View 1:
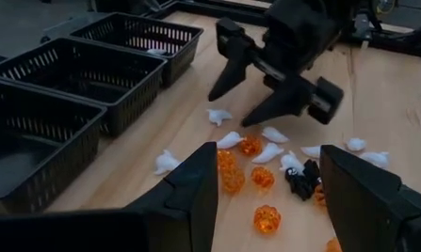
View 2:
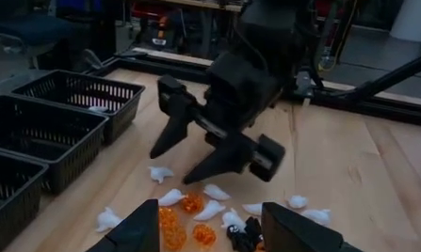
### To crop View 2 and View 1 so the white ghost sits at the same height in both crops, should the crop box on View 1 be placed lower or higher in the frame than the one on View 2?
higher

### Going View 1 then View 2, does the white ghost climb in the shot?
no

